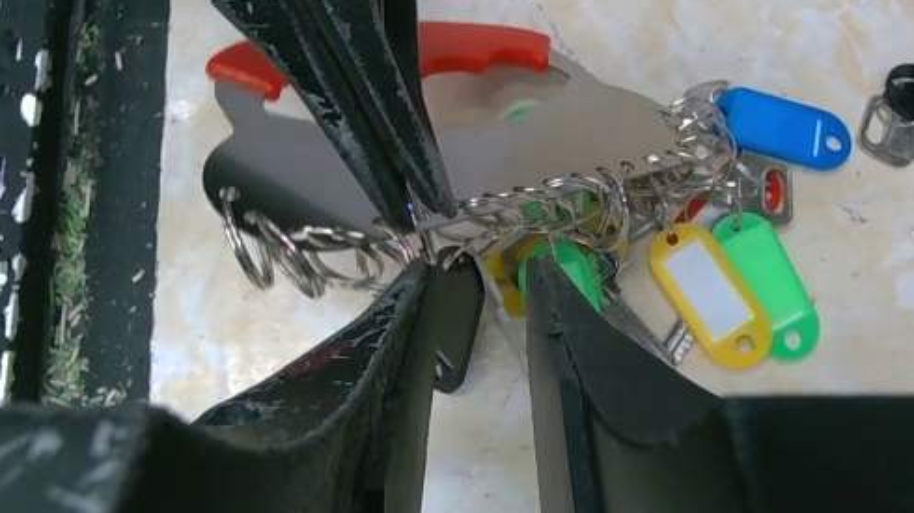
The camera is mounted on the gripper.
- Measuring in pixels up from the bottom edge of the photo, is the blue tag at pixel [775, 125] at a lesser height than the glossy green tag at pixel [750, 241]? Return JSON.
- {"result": "no"}
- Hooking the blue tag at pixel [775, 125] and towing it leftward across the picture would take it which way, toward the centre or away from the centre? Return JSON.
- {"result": "toward the centre"}
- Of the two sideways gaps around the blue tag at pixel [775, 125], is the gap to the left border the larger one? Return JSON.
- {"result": "yes"}
